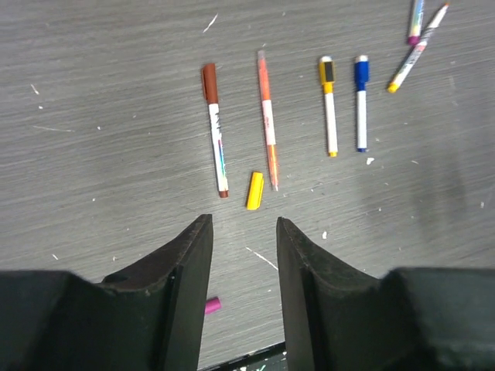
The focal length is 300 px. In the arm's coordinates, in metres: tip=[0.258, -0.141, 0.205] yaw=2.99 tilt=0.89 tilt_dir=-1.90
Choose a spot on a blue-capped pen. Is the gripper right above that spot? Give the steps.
Blue-capped pen: at (361, 67)
Spot straight below the gripper: (207, 199)
Error right in the picture ~ 0.172 m
Error up in the picture ~ 0.153 m
Picture right, in the arm's axes = (cos(yaw), sin(yaw)) = (cos(2.99), sin(2.99)) = (-0.989, 0.151)
Picture up, in the arm's axes = (-sin(yaw), cos(yaw)) = (-0.151, -0.989)
Move = error right * picture right + error up * picture up = 0.172 * (-0.989, 0.151) + 0.153 * (-0.151, -0.989) = (-0.193, -0.125) m
Target = tip + move = (0.258, -0.141) + (-0.193, -0.125) = (0.065, -0.266) m
Length of the move = sqrt((-0.193)**2 + (-0.125)**2) = 0.230 m
Lined up (within 0.02 m)? 0.230 >= 0.02, so no
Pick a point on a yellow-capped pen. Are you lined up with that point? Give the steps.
Yellow-capped pen: at (327, 71)
Spot straight below the gripper: (207, 199)
Error right in the picture ~ 0.131 m
Error up in the picture ~ 0.145 m
Picture right, in the arm's axes = (cos(yaw), sin(yaw)) = (cos(2.99), sin(2.99)) = (-0.989, 0.151)
Picture up, in the arm's axes = (-sin(yaw), cos(yaw)) = (-0.151, -0.989)
Move = error right * picture right + error up * picture up = 0.131 * (-0.989, 0.151) + 0.145 * (-0.151, -0.989) = (-0.151, -0.124) m
Target = tip + move = (0.258, -0.141) + (-0.151, -0.124) = (0.107, -0.265) m
Length of the move = sqrt((-0.151)**2 + (-0.124)**2) = 0.195 m
Lined up (within 0.02 m)? 0.195 >= 0.02, so no
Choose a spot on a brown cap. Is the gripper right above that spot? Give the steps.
Brown cap: at (209, 71)
Spot straight below the gripper: (207, 199)
Error right in the picture ~ -0.001 m
Error up in the picture ~ 0.134 m
Picture right, in the arm's axes = (cos(yaw), sin(yaw)) = (cos(2.99), sin(2.99)) = (-0.989, 0.151)
Picture up, in the arm's axes = (-sin(yaw), cos(yaw)) = (-0.151, -0.989)
Move = error right * picture right + error up * picture up = -0.001 * (-0.989, 0.151) + 0.134 * (-0.151, -0.989) = (-0.019, -0.133) m
Target = tip + move = (0.258, -0.141) + (-0.019, -0.133) = (0.239, -0.274) m
Length of the move = sqrt((-0.019)**2 + (-0.133)**2) = 0.134 m
Lined up (within 0.02 m)? 0.134 >= 0.02, so no
